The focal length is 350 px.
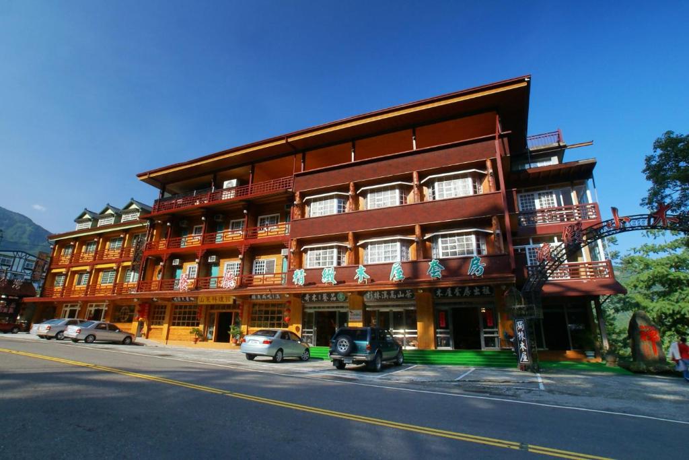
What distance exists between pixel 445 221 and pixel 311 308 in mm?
10224

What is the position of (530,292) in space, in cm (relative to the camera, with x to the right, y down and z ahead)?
(810, 272, 1522)

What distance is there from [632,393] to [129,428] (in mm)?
12691

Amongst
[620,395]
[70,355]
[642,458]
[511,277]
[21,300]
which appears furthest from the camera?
[21,300]

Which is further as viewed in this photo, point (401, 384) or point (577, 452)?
point (401, 384)

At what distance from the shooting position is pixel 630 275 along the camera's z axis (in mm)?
28625

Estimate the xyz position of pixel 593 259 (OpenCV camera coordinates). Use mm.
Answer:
(14768, 1754, 20703)

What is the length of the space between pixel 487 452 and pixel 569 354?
55.4ft

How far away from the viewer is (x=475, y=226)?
63.4ft

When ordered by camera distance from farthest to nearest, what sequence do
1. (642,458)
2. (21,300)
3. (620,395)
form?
1. (21,300)
2. (620,395)
3. (642,458)

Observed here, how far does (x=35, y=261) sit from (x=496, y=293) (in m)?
49.2

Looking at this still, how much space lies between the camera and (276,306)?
80.5ft

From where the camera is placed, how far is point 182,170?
96.6 feet

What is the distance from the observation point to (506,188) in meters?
23.1

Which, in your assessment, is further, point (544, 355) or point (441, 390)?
point (544, 355)

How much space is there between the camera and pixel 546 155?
75.4ft

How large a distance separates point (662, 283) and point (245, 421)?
3055 centimetres

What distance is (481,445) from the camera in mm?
5105

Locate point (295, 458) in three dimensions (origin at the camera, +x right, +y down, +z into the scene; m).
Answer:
(-0.60, 2.80, 4.30)

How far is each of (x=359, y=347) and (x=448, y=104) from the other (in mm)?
14754

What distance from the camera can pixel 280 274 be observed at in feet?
78.8

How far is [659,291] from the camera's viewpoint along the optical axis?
24828 millimetres

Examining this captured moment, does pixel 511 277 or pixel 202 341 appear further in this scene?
pixel 202 341
